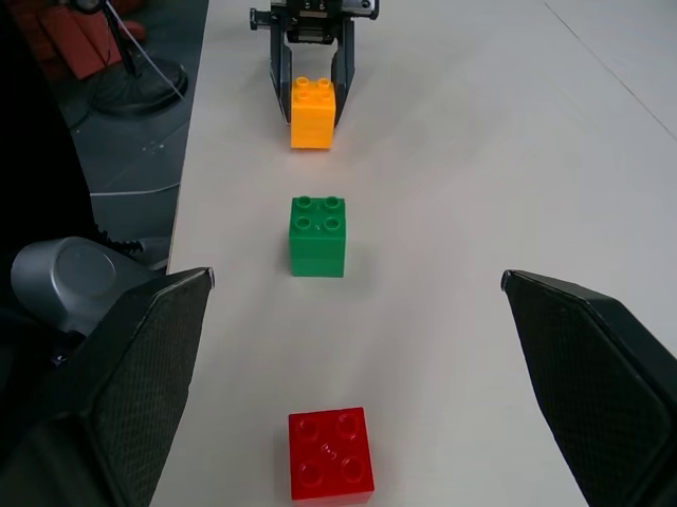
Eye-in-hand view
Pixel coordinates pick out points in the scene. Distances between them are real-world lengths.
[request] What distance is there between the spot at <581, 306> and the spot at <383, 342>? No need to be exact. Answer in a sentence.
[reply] The distance of the spot at <581, 306> from the spot at <383, 342> is about 15 centimeters.
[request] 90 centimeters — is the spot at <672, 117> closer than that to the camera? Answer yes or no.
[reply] yes
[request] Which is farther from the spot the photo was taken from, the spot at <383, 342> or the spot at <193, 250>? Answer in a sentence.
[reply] Between the spot at <383, 342> and the spot at <193, 250>, the more distant from the lens is the spot at <193, 250>.
